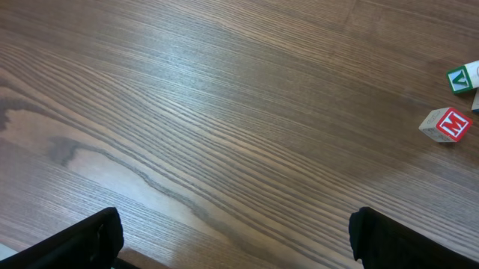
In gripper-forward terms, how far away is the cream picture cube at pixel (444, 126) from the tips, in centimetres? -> 18.2 centimetres.
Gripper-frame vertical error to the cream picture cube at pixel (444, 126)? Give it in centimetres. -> Down by 4.0 centimetres.
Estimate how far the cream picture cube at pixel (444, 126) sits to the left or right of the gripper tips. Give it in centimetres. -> Right by 23.5 centimetres.
